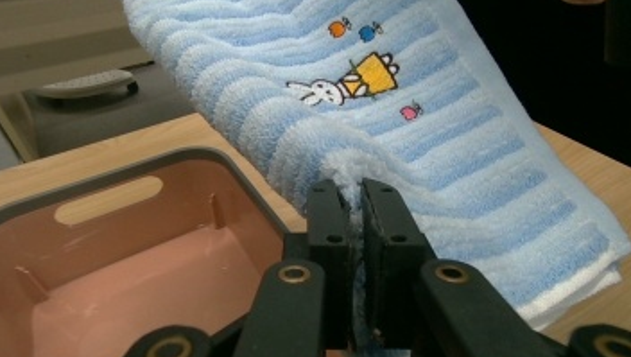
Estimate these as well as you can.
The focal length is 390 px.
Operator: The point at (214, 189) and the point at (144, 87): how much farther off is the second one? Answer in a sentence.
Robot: The point at (144, 87) is 60.2 inches farther back.
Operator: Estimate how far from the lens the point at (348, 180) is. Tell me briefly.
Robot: 4.5 inches or so.
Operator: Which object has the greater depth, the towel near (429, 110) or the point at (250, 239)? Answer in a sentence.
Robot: The point at (250, 239) sits farther back.
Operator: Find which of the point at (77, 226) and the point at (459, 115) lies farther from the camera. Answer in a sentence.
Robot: I'd go with the point at (77, 226).
